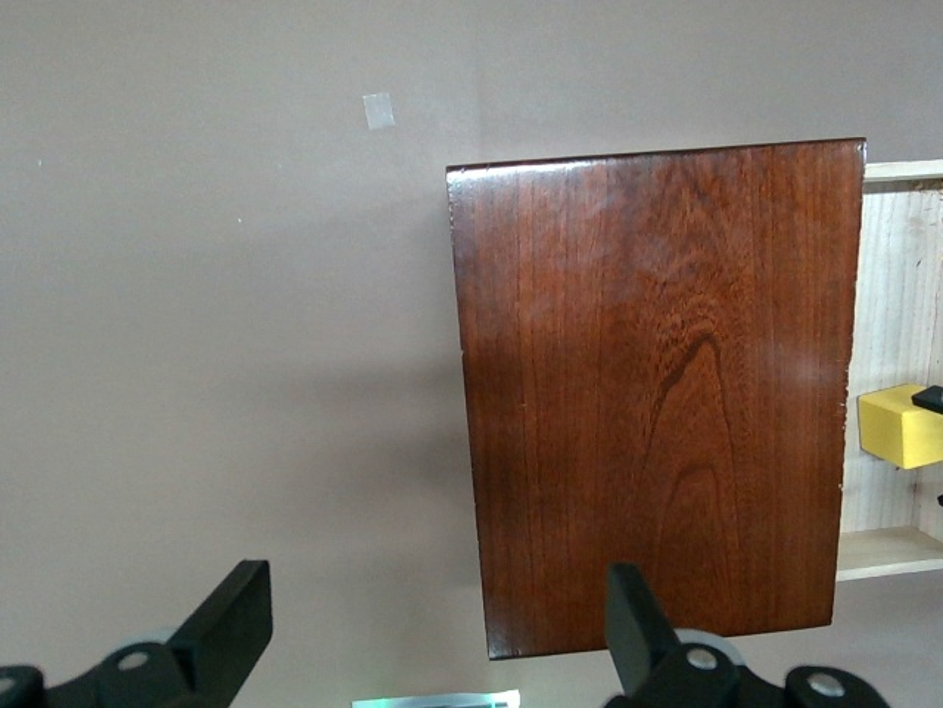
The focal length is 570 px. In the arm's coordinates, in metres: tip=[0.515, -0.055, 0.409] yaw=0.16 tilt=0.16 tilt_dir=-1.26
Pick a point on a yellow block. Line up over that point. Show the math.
Yellow block: pixel (902, 434)
Spot straight below the gripper: (455, 321)
Gap right in the picture: about 0.343 m
Gap up in the picture: about -0.067 m
Picture right, in the arm's axes = (cos(yaw), sin(yaw)) = (cos(0.16), sin(0.16)) = (0.987, 0.159)
Picture up, in the arm's axes = (-sin(yaw), cos(yaw)) = (-0.159, 0.987)
Move = gap right * picture right + gap up * picture up = 0.343 * (0.987, 0.159) + (-0.067) * (-0.159, 0.987) = (0.349, -0.012) m
New position = tip + move = (0.515, -0.055) + (0.349, -0.012) = (0.864, -0.067) m
Length of the move = sqrt(0.349^2 + (-0.012)^2) = 0.349 m
Lined up before moving (within 0.02 m)? 0.349 >= 0.02, so no
